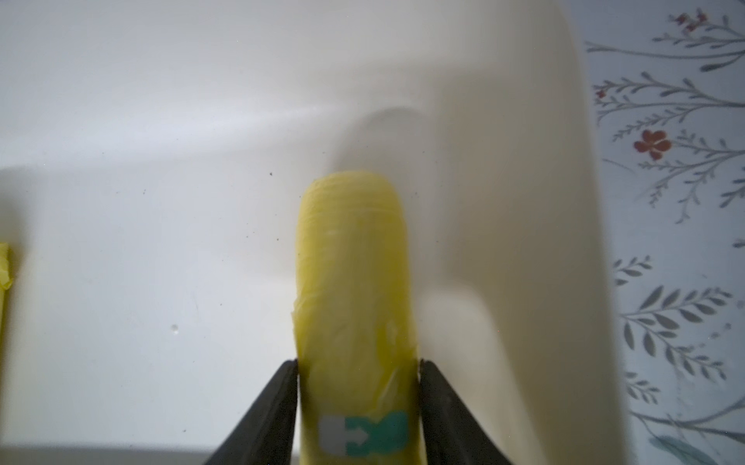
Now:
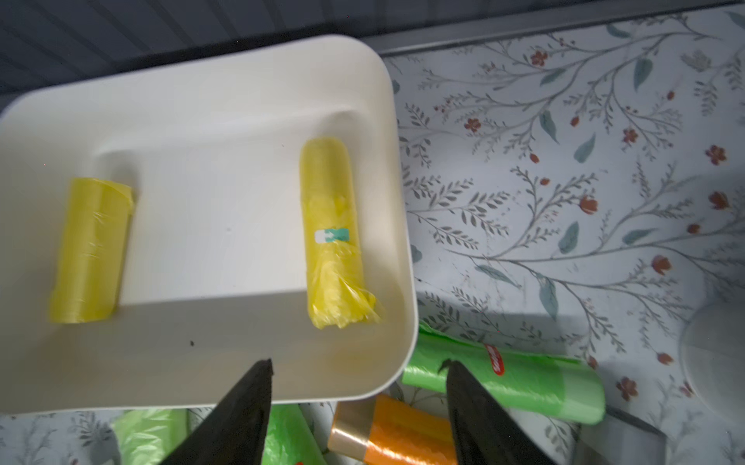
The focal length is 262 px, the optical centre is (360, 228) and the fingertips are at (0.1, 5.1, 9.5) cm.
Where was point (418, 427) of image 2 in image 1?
out of view
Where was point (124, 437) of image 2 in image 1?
out of view
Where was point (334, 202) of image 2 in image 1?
[374, 348]
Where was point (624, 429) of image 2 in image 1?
out of view
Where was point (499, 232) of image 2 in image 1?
[706, 372]
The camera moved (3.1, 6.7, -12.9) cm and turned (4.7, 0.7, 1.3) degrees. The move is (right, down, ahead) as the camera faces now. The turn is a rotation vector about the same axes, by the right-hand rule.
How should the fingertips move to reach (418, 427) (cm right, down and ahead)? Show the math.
Same point in image 1: out of view, so can't triangulate
Depth: about 20.7 cm
Right of the camera: about 4.6 cm
Down from the camera: about 14.8 cm
From the fingertips = (right, down, depth) - fingertips = (4.6, 14.8, 20.7) - (0.1, 5.1, 9.5) = (4.5, 9.7, 11.2) cm
Between the fingers? no
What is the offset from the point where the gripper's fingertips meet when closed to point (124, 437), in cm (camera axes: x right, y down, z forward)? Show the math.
Same point in image 1: out of view, so can't triangulate
Depth: about 21.8 cm
Right of the camera: about -19.7 cm
Down from the camera: about 16.4 cm
From the fingertips = (right, down, depth) - fingertips = (-19.7, 16.4, 21.8) - (0.1, 5.1, 9.5) = (-19.8, 11.3, 12.3) cm
Between the fingers? no
